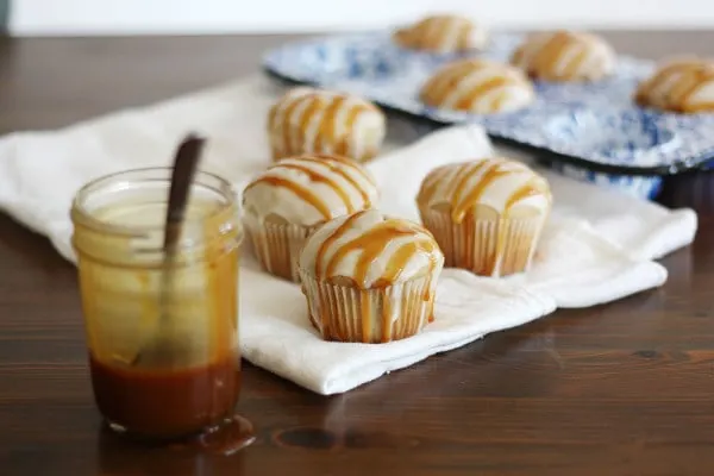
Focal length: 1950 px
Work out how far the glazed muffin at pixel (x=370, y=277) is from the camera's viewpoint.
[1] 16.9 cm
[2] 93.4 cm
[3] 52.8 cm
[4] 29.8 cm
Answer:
2
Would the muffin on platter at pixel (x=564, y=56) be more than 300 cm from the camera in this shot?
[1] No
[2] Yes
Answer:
1
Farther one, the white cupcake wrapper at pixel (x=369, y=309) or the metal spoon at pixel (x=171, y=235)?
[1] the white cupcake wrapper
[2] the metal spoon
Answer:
1
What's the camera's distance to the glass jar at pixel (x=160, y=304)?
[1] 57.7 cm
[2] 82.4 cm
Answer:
2
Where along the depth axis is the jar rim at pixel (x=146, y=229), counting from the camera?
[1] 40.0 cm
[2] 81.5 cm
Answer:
2
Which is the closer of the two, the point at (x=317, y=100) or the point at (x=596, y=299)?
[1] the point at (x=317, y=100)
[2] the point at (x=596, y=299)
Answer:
2
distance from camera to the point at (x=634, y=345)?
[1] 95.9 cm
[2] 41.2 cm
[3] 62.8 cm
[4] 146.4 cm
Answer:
1
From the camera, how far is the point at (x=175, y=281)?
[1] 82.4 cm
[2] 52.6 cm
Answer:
1
